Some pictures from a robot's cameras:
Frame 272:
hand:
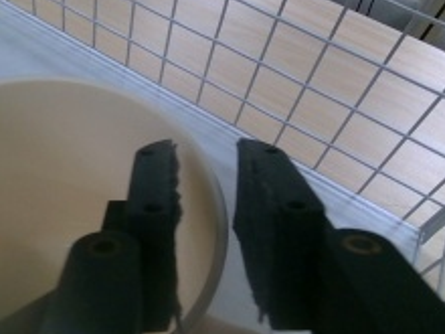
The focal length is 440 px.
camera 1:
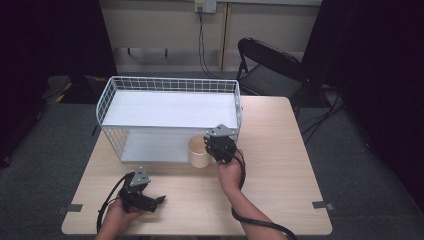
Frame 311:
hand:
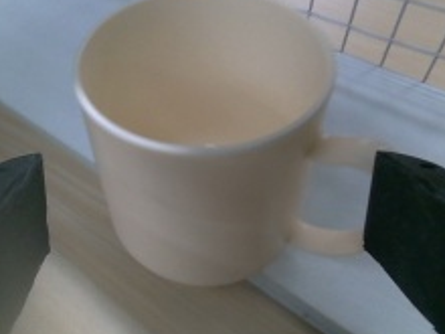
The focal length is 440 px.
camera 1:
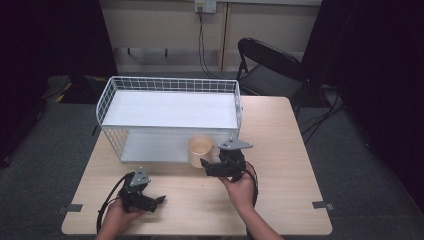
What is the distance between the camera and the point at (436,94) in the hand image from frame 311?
approx. 26.0 cm
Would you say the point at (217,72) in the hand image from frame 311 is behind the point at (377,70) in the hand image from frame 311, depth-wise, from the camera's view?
nope
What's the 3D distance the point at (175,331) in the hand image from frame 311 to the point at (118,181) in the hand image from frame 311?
approx. 8.4 cm
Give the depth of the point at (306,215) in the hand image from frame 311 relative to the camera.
approx. 21.0 cm
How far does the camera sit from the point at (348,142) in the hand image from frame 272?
approx. 28.4 cm
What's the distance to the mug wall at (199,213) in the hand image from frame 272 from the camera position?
approx. 11.5 cm
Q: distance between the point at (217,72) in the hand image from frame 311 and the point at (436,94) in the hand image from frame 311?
approx. 14.3 cm
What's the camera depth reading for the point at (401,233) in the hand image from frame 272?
approx. 23.3 cm
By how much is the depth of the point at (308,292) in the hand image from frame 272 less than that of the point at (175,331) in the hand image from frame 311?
10.7 cm
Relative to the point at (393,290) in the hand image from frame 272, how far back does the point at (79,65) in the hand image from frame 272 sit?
approx. 18.7 cm
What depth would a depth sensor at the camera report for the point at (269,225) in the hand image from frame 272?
approx. 8.3 cm
